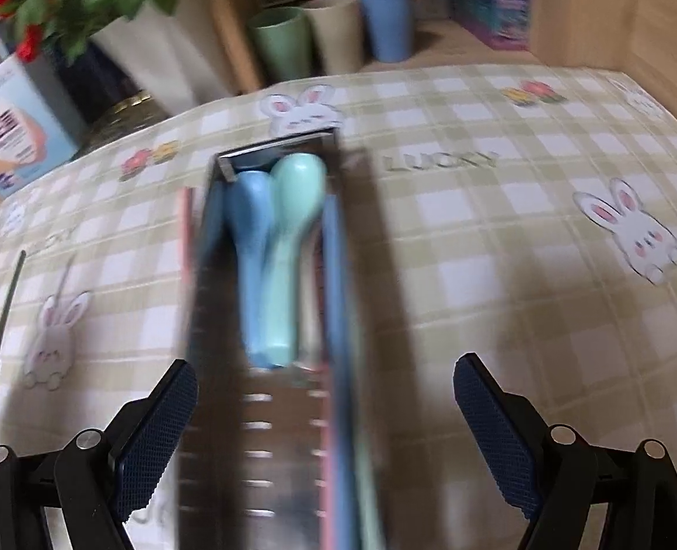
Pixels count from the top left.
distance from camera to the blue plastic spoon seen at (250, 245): 8.8 inches
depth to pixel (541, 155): 10.1 inches
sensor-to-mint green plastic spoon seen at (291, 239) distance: 7.9 inches
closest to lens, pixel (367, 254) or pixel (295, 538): pixel (295, 538)
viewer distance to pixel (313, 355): 6.9 inches
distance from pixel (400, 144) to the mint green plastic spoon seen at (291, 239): 5.7 inches
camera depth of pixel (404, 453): 6.1 inches
